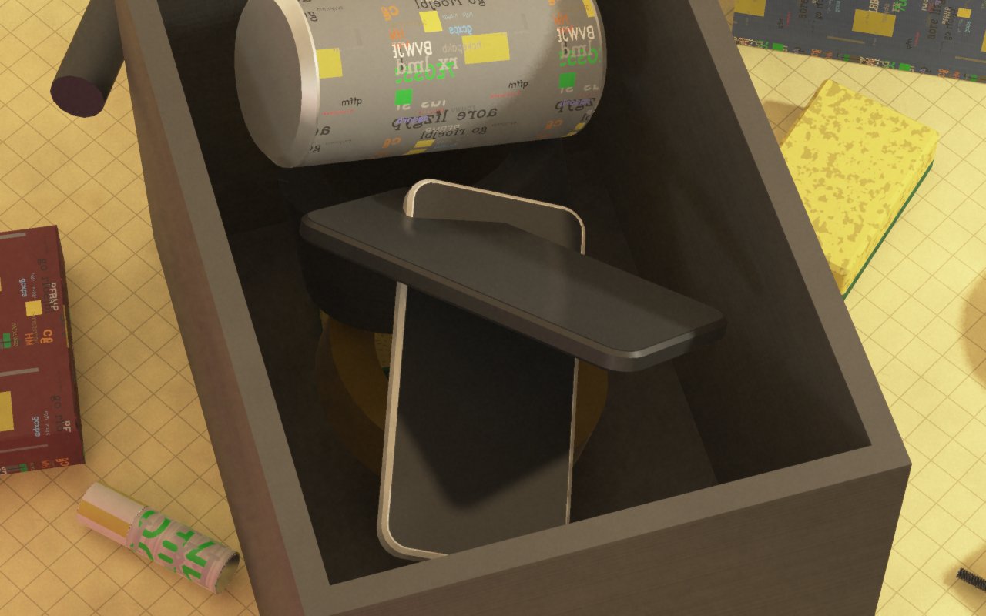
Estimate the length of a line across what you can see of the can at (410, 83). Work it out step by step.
Actual size ≈ 13.3 cm
Edges: (236, 83), (604, 83)
Size in the image = 604 - 236 = 368 px
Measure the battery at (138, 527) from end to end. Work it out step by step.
Actual size ≈ 6.7 cm
Edges: (82, 498), (233, 576)
Size in the image = √((233 - 82)² + (576 - 498)²) = 170 px
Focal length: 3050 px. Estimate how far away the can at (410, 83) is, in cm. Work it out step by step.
Depth = focal length · actual size / size in the image = 3050 · 13.3 / 368 = 110.2 cm
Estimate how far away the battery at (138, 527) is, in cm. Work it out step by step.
Depth = focal length · actual size / size in the image = 3050 · 6.7 / 170 = 120.2 cm
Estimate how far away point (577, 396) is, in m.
1.171
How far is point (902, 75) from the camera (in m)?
1.330
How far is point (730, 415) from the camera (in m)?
1.167
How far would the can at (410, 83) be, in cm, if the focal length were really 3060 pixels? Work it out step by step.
Depth = focal length · actual size / size in the image = 3060 · 13.3 / 368 = 110.6 cm
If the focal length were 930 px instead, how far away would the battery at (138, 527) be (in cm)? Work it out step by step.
Depth = focal length · actual size / size in the image = 930 · 6.7 / 170 = 36.7 cm
